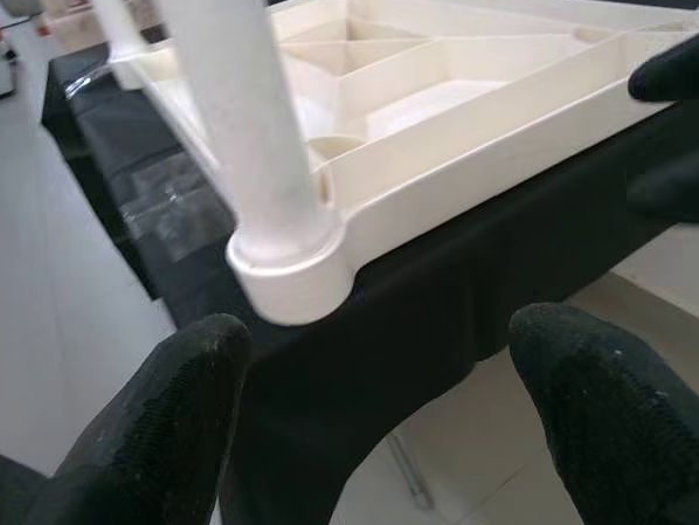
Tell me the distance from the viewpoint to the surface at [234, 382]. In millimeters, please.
91 mm
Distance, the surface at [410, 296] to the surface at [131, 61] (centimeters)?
47.7 cm
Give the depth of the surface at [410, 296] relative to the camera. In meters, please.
0.275 m
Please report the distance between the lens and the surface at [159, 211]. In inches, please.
14.5 in
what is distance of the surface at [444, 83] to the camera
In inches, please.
16.5 in
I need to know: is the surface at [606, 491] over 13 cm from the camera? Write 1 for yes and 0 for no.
0
